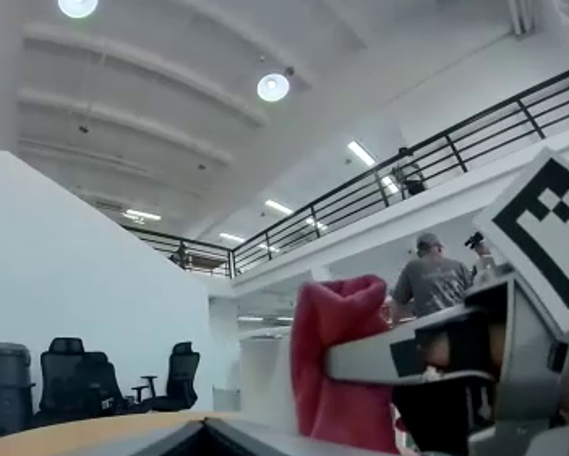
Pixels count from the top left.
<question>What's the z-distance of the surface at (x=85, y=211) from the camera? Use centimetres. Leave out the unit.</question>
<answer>271.4</answer>
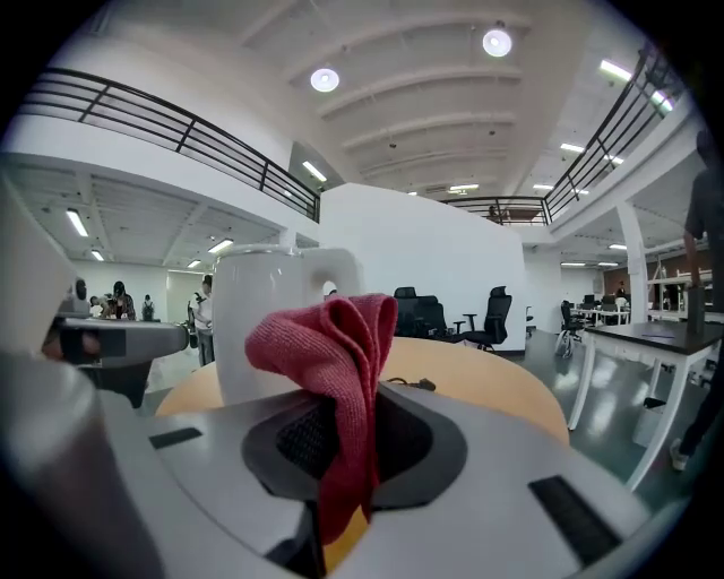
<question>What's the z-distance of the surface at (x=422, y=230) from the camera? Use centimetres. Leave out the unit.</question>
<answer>297.9</answer>
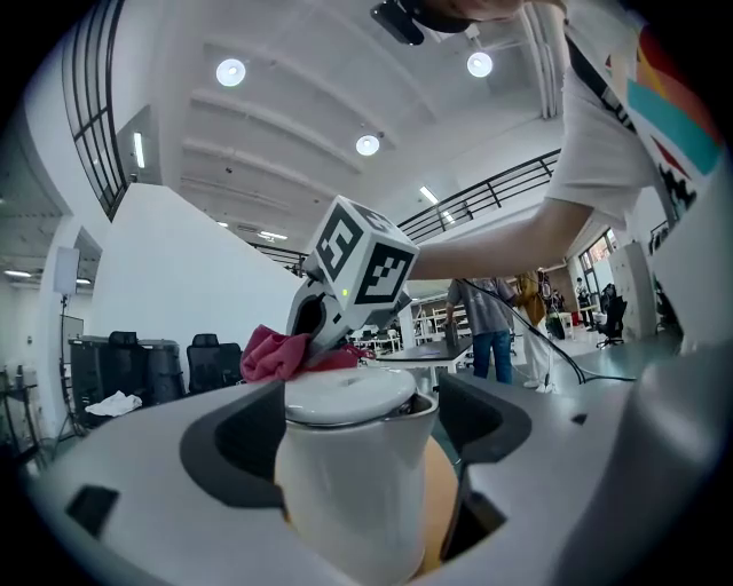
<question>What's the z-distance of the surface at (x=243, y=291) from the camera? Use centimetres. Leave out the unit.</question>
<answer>265.2</answer>
